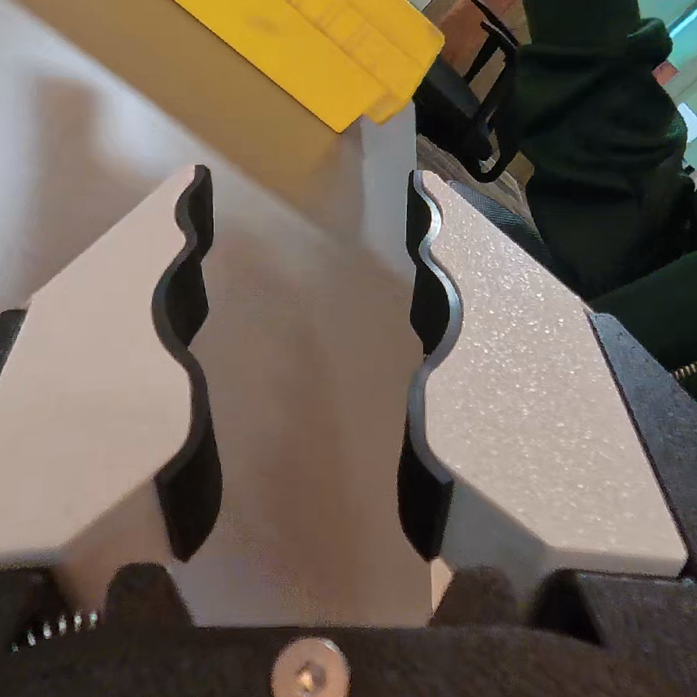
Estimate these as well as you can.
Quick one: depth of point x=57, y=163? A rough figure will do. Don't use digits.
two hundred thirty millimetres

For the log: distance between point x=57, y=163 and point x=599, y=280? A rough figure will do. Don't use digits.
four hundred three millimetres

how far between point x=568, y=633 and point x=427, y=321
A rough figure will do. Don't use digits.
fifty-two millimetres

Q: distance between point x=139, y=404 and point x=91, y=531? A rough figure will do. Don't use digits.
sixteen millimetres

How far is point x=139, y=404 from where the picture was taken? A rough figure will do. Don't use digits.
eighty millimetres

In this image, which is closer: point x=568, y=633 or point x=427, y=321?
point x=568, y=633

